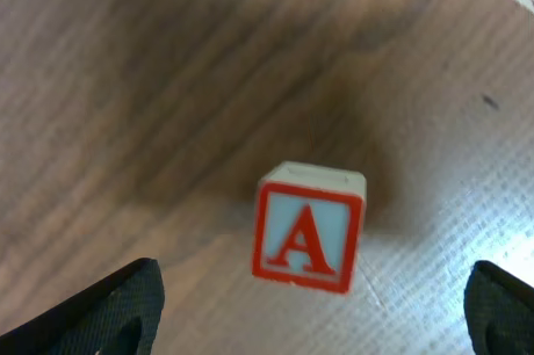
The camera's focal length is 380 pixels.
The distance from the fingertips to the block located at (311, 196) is 2 cm.
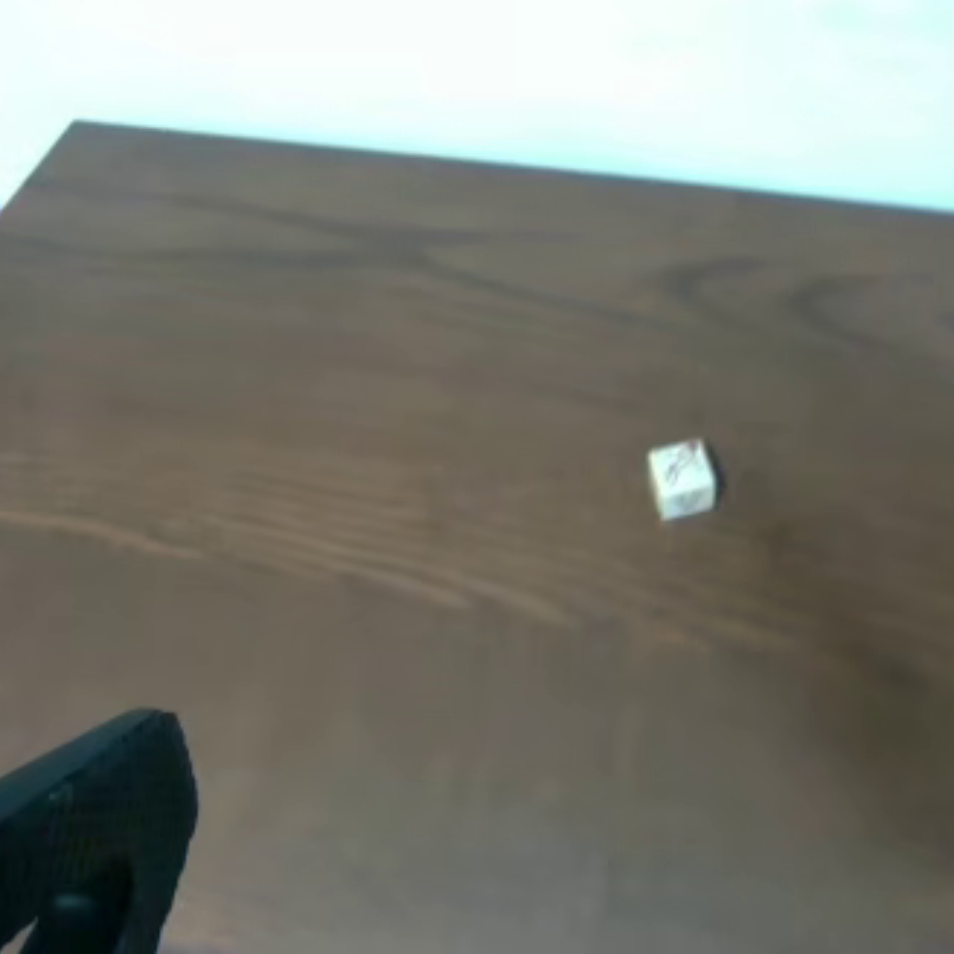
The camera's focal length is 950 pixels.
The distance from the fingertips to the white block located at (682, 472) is 43 cm.
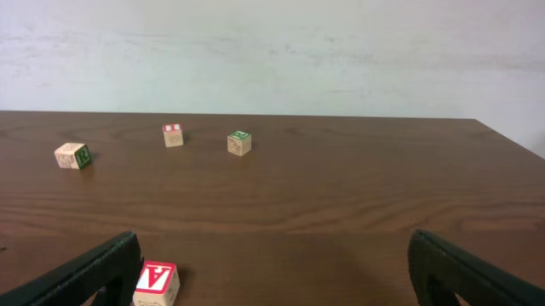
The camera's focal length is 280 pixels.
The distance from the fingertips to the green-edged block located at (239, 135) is 38 cm.
